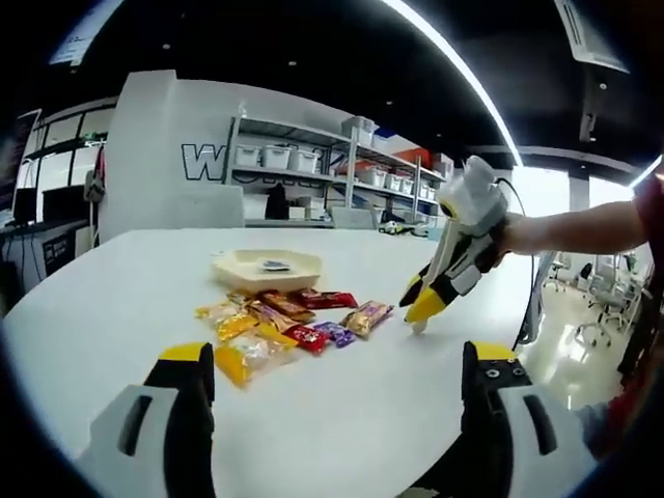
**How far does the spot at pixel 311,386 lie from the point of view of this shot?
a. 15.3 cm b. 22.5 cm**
a. 15.3 cm

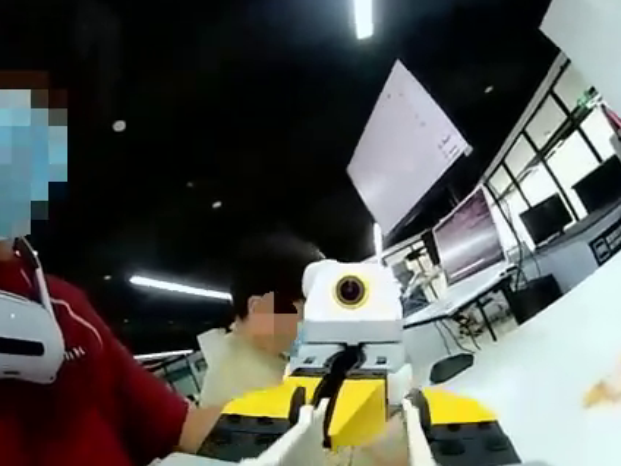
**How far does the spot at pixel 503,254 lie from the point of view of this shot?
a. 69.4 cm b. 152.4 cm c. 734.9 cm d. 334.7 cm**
a. 69.4 cm

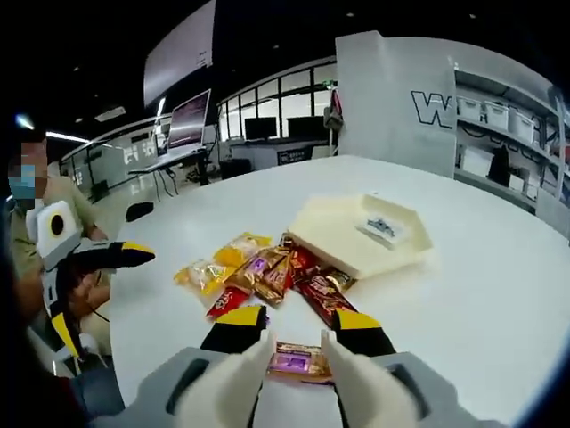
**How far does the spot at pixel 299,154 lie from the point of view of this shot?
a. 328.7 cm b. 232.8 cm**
b. 232.8 cm

